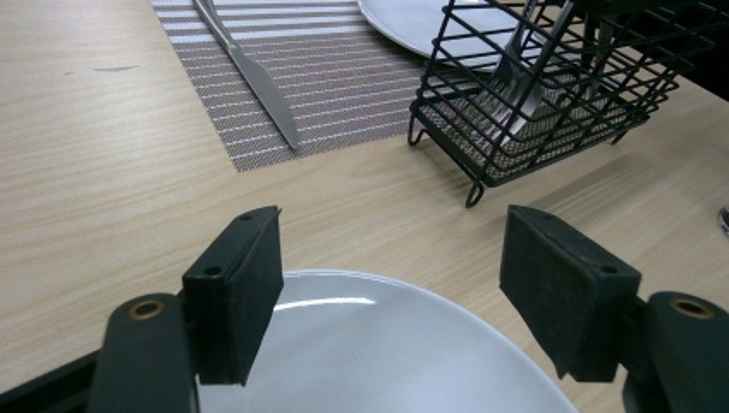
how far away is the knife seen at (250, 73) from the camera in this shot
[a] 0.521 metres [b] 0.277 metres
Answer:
b
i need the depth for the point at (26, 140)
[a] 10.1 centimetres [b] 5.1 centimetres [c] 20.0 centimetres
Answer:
c
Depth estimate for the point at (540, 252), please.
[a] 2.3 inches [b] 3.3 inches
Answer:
b
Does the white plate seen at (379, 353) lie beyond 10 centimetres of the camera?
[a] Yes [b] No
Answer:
a
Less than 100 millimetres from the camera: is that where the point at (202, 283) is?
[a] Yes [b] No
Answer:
a
